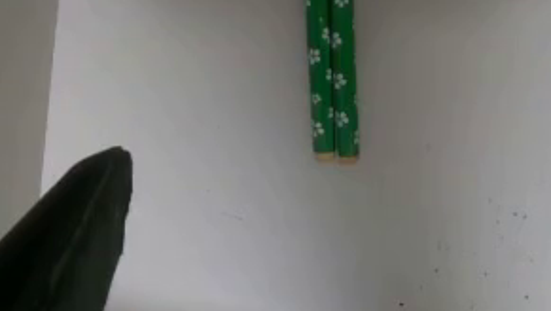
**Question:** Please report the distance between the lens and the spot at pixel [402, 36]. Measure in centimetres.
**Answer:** approx. 19.3 cm

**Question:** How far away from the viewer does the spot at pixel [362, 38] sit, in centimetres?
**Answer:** approx. 19.5 cm

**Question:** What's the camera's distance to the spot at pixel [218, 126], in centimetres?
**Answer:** approx. 20.9 cm

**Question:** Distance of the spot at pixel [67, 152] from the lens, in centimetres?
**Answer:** approx. 21.9 cm

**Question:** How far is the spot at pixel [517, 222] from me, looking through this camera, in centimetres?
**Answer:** approx. 20.5 cm

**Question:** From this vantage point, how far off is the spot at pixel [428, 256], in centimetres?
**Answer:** approx. 21.3 cm

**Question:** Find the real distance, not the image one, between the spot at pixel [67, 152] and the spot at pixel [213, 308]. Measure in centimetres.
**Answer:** approx. 7.6 cm

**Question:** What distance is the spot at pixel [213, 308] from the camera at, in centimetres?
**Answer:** approx. 23.0 cm

